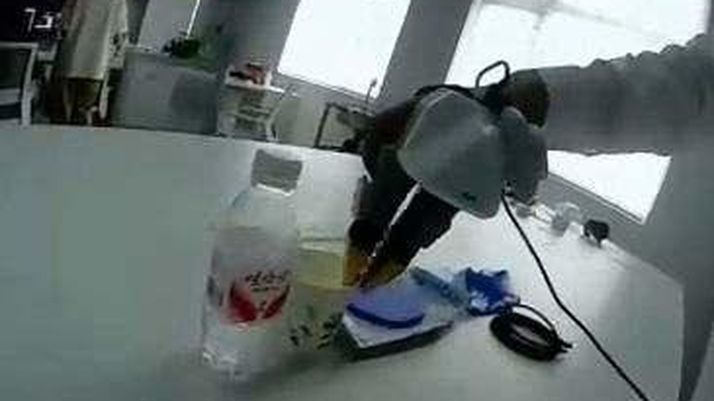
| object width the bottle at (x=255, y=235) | 5.8 cm. |
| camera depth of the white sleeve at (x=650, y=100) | 27.7 cm. |
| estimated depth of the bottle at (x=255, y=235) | 25.8 cm. |
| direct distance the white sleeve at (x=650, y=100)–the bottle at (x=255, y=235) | 34.7 cm. |
